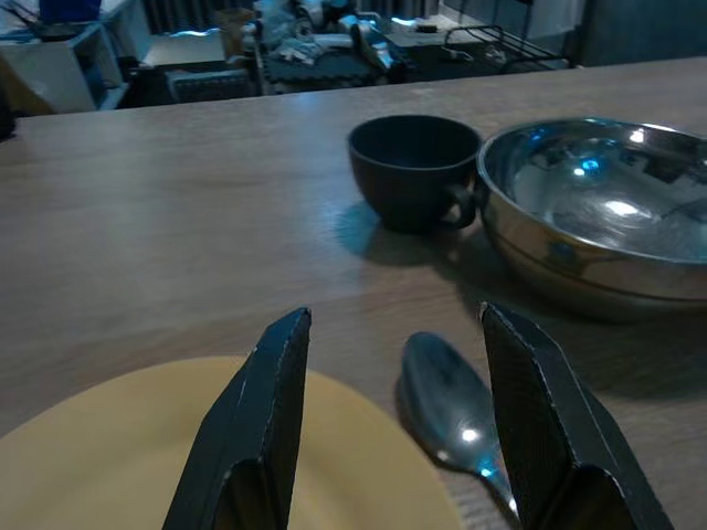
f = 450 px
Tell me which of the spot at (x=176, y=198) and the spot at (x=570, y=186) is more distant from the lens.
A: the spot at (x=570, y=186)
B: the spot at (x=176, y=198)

B

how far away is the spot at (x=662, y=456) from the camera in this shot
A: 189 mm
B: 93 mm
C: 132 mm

A

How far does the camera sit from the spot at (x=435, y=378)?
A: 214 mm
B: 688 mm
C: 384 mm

A

